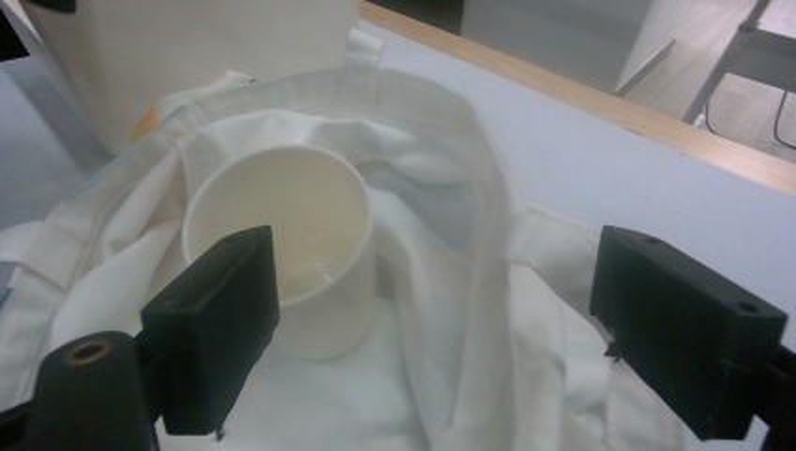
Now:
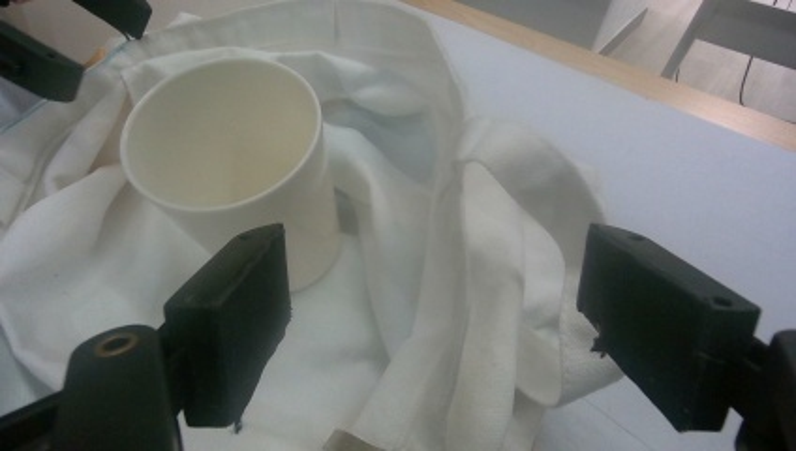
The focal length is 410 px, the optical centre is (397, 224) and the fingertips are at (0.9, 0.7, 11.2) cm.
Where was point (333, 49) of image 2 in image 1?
[374, 115]
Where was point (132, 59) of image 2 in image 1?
[186, 125]
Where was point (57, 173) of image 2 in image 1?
[113, 238]
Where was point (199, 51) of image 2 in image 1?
[247, 115]
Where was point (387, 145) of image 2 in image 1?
[425, 209]
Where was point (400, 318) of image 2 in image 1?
[441, 399]
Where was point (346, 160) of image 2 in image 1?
[387, 230]
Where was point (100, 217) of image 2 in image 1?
[147, 281]
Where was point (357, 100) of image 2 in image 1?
[397, 165]
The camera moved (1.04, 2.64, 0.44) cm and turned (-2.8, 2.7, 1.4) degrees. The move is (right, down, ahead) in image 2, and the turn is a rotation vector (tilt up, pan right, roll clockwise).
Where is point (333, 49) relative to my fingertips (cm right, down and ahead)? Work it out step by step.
In image 1: (374, 115)
Lens distortion: small
Corrected for the turn = (374, 115) rotated by (2.8, -2.7, -1.4) degrees = (351, 94)
Parallax in y = 94 - 49 = 45 px
Pixels from centre = 94 - 224 = -130 px
Depth = (focal length * move down - pixels from centre * move ahead) / parallax = (410 * 2.64 - (-130) * 0.44) / 45 = (1082.4 - (-57.2)) / 45 = 1139.6 / 45 = 25.3 cm
Right of the camera = (x - centre x) * depth / focal length = (333 - 397) * 25.3 / 410 = -3.9 cm
Down from the camera = (y - centre y) * depth / focal length = (49 - 224) * 25.3 / 410 = -10.8 cm
Offset = (right, down, depth) - fingertips = (-3.9, -10.8, 25.3) - (0.9, 0.7, 11.2) = (-4.8, -11.5, 14.1) cm
If I closed now, would that point be between the fingertips? no
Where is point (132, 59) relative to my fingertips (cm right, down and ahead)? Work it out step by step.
In image 1: (186, 125)
Lens distortion: small
Corrected for the turn = (186, 125) rotated by (2.8, -2.7, -1.4) degrees = (155, 106)
Parallax in y = 106 - 59 = 47 px
Pixels from centre = 106 - 224 = -118 px
Depth = (focal length * move down - pixels from centre * move ahead) / parallax = (410 * 2.64 - (-118) * 0.44) / 47 = (1082.4 - (-51.92)) / 47 = 1134.32 / 47 = 24.1 cm
Right of the camera ≈ -15.8 cm
Down from the camera ≈ -9.8 cm
Offset = (right, down, depth) - fingertips = (-15.8, -9.8, 24.1) - (0.9, 0.7, 11.2) = (-16.7, -10.5, 12.9) cm
If I closed now, would that point be between the fingertips? no
